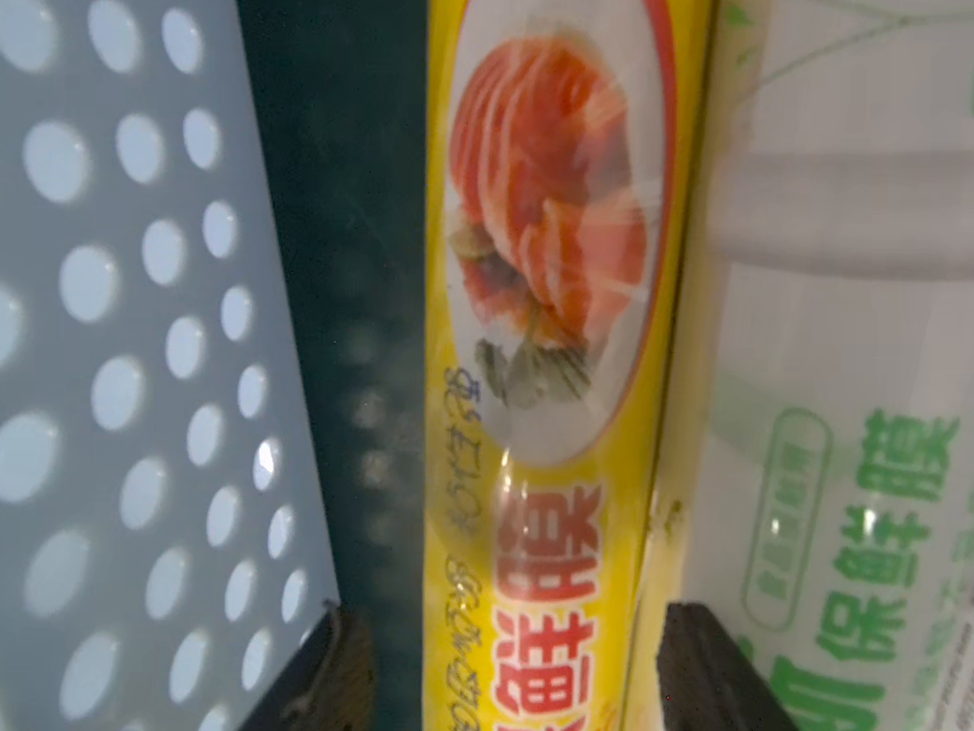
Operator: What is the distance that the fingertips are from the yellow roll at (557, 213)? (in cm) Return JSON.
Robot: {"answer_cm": 6.2}
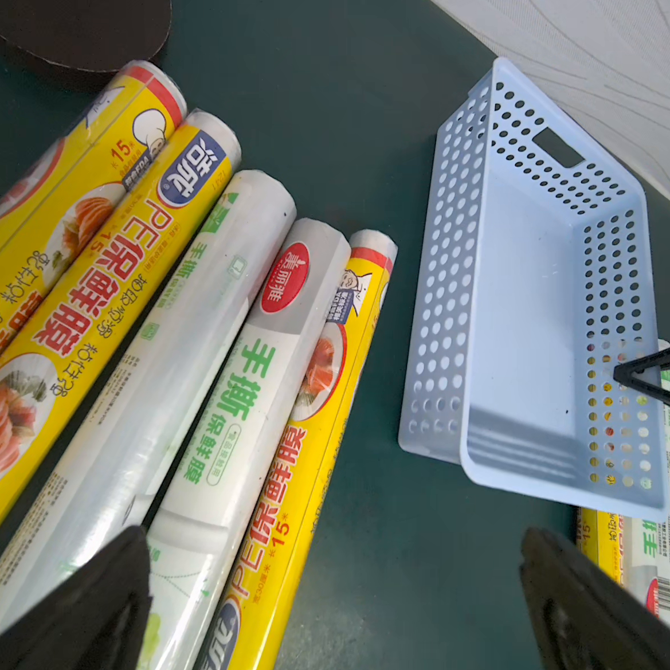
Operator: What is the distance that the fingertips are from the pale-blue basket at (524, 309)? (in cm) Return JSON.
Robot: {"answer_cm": 39.1}
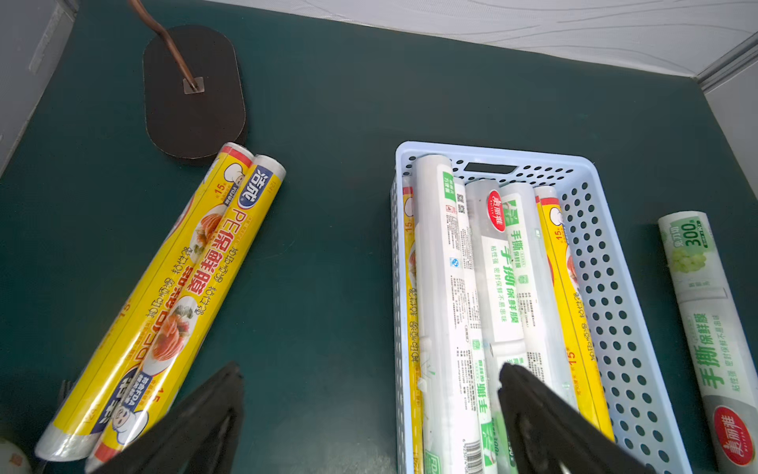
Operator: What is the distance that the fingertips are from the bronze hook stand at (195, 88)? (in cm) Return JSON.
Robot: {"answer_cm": 42.5}
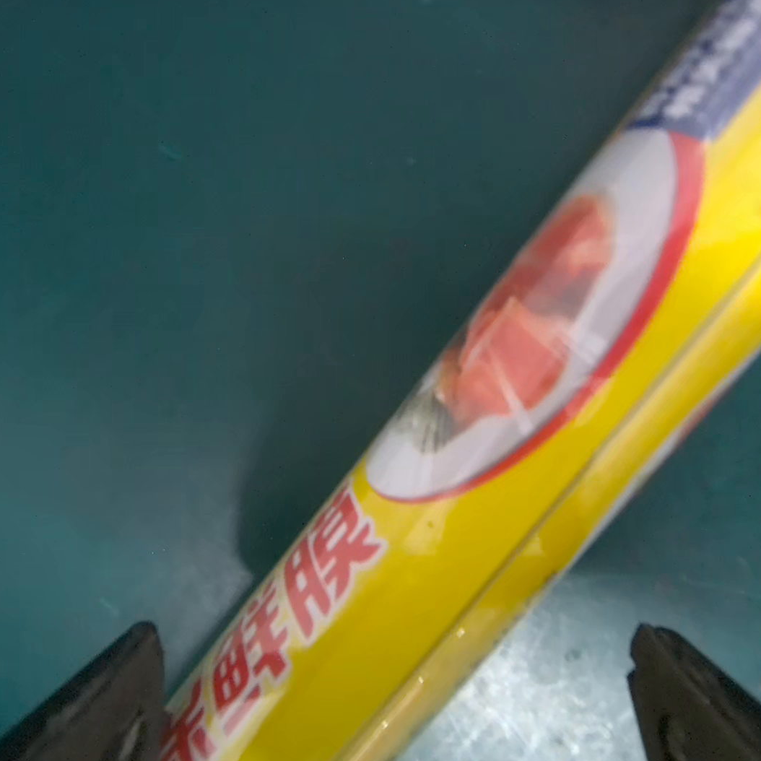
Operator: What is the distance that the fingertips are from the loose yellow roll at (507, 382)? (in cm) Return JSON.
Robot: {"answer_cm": 5.7}
